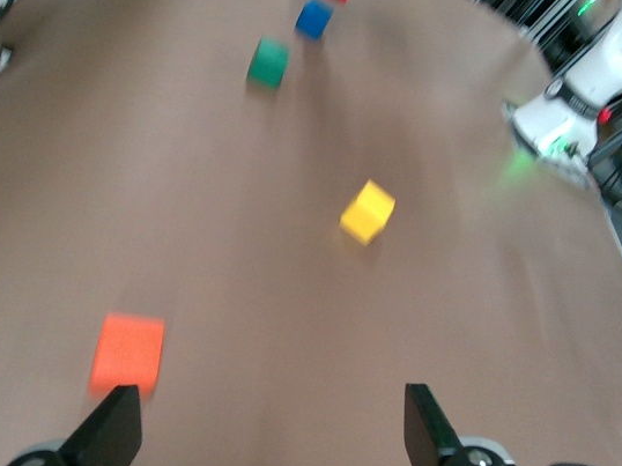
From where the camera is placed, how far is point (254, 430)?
1.397 ft

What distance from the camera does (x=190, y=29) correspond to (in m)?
0.715

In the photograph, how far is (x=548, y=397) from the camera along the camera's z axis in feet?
2.059

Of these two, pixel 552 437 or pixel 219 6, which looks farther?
pixel 219 6

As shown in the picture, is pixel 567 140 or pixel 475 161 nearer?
pixel 475 161

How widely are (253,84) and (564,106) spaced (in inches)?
28.60

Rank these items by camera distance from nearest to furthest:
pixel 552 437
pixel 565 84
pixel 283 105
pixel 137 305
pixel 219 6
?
pixel 137 305 → pixel 552 437 → pixel 283 105 → pixel 219 6 → pixel 565 84

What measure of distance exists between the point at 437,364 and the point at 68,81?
1.911 feet

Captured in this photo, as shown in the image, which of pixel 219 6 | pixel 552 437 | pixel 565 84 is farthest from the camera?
pixel 565 84

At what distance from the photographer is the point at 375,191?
62.7 cm

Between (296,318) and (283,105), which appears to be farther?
(283,105)

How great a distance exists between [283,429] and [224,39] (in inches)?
24.04

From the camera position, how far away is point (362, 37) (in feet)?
3.207

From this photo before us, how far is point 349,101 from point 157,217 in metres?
0.451

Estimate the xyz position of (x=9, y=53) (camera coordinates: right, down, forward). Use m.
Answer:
(-0.365, -0.217, 0.526)

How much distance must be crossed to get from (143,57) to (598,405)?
832 mm

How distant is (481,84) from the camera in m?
1.133

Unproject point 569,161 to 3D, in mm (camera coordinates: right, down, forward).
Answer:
(614, -170, 1067)

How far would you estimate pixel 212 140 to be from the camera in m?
0.602

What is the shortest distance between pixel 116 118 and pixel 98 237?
175 millimetres

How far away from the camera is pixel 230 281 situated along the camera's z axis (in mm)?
500

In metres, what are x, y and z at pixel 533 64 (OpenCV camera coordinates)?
(0.707, -0.537, 1.418)

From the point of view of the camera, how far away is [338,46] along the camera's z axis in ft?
2.969
